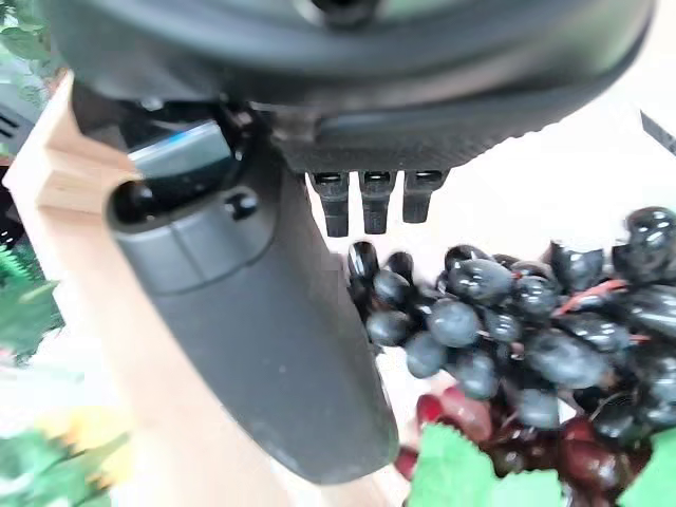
Which sits further from the lens, the spot at pixel 78,491 or the spot at pixel 289,176?
the spot at pixel 78,491
Straight-line distance, the spot at pixel 78,491 to the spot at pixel 289,176? (in centimetres) No need to be exact.
15 centimeters
What's the z-distance of the spot at pixel 161,324 from the camera? (in centimetres) No need to be exact.
20 centimeters
Compare the depth of the spot at pixel 202,434 and the spot at pixel 282,310; which is closer to the camera?
the spot at pixel 282,310
depth from camera for the spot at pixel 640,200
(in centimetres) No need to be exact.
16 centimeters
